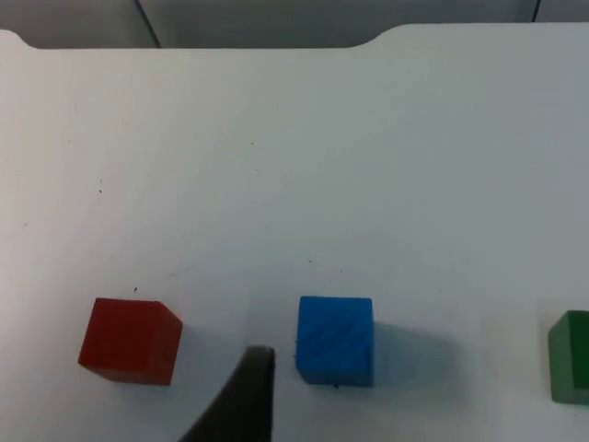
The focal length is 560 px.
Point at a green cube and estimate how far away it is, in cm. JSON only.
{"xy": [569, 333], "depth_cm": 35.0}
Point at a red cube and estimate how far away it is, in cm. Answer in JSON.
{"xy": [132, 340], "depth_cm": 39.0}
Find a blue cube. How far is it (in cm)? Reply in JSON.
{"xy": [336, 326], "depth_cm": 37.2}
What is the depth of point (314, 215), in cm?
47.3
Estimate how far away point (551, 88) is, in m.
0.496
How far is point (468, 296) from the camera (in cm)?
42.0
